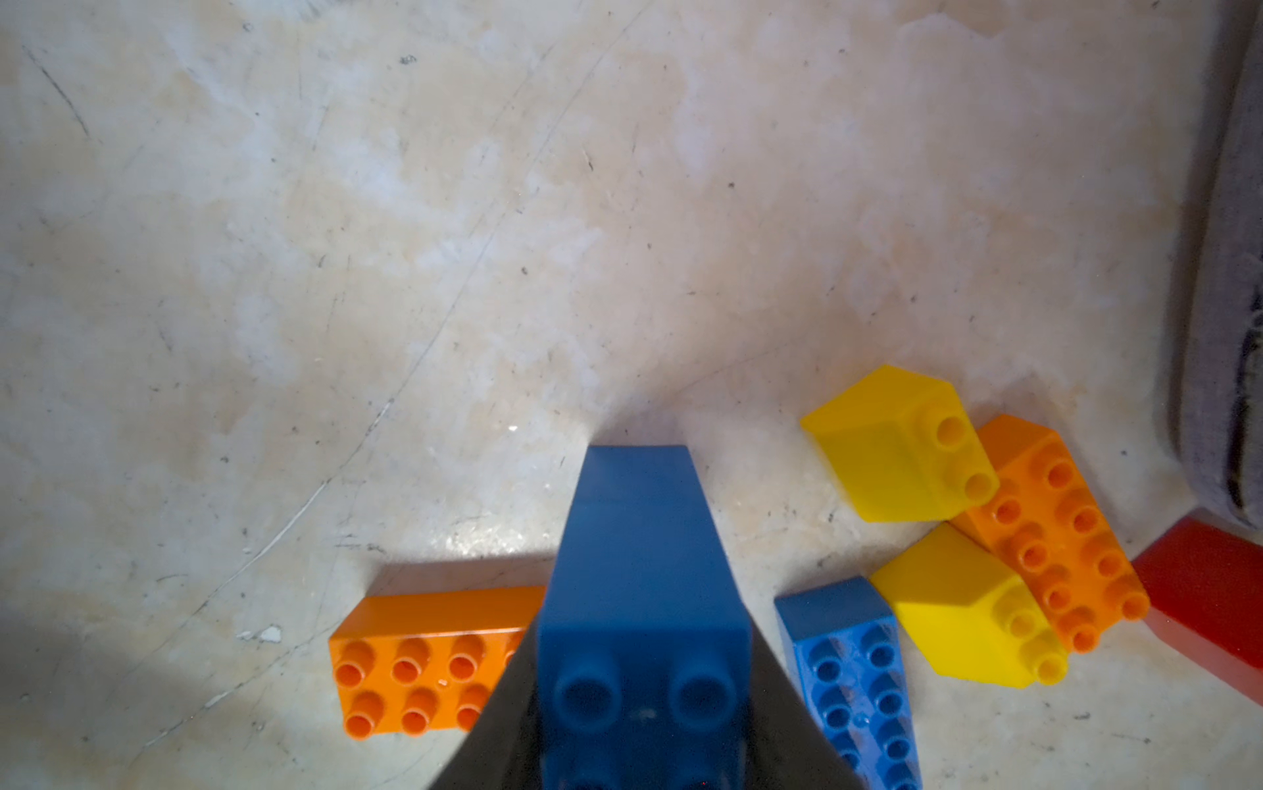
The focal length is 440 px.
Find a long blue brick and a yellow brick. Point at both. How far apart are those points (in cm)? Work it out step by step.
Long blue brick: pixel (642, 621), depth ≈ 6.4 cm
Yellow brick: pixel (896, 440), depth ≈ 11.5 cm
Gap in the image plane ≈ 7.0 cm
Depth gap = 11.5 - 6.4 = 5.1 cm
Distance = sqrt(gap in the image plane^2 + depth gap^2) = sqrt(7.0^2 + 5.1^2) = 8.7 cm
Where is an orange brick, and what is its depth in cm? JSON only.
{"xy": [418, 651], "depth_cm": 13.1}
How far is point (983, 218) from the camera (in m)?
0.132
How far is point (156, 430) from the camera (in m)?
0.137
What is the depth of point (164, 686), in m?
0.153
